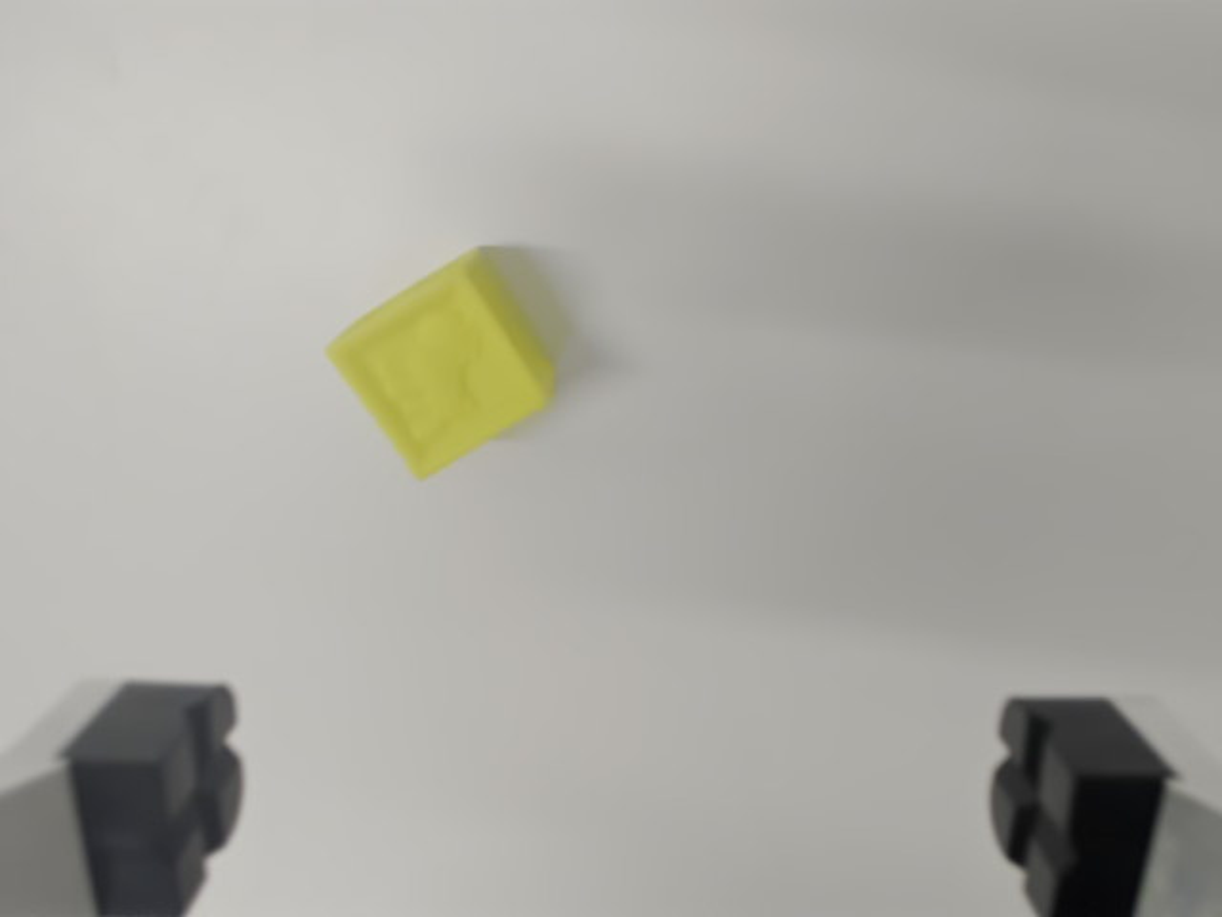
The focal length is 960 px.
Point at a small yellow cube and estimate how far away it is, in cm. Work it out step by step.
Position in the image: (447, 363)
Edge pixels: (371, 410), (524, 318)
Size in pixels = sqrt((524 - 371)**2 + (410 - 318)**2) = 179 px
True size ~ 6.4 cm
Distance from the camera = focal length * true size / size in pixels = 960 * 6.4 / 179 = 34.3 cm
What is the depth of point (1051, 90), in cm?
34.5
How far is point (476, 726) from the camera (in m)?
0.416
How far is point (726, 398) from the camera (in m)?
0.375
